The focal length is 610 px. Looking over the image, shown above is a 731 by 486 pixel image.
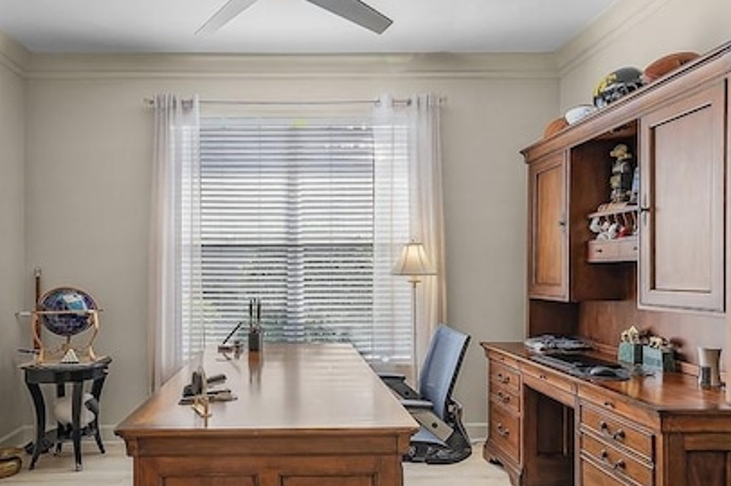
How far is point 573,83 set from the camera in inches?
186

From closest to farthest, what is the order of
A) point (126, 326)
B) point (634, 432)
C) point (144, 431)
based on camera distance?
point (144, 431), point (634, 432), point (126, 326)

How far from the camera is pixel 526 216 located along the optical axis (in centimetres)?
473

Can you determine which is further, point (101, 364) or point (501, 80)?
point (501, 80)

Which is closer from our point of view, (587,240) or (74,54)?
(587,240)

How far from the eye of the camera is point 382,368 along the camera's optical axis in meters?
4.57

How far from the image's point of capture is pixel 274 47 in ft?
14.8

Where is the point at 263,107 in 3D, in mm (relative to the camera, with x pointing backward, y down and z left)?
(-4657, -1021, 783)

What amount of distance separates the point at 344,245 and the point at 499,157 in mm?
1358

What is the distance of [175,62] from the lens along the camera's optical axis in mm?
4555

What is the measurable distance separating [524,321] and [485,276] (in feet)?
1.46

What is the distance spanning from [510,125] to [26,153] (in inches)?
145

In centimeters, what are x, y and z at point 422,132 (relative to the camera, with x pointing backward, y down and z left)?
(-470, -81, -40)

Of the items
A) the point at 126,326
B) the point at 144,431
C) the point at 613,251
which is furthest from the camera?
the point at 126,326

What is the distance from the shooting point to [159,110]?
447 cm

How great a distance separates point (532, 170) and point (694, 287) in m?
1.81

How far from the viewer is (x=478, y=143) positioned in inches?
191

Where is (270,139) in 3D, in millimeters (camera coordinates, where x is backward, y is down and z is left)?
(-4660, -780, 731)

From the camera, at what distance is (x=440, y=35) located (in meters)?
4.44

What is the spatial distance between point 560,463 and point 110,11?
12.8 feet

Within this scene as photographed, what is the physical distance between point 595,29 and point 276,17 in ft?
6.87

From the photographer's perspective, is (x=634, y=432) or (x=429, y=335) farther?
(x=429, y=335)

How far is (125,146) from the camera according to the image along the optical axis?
178 inches
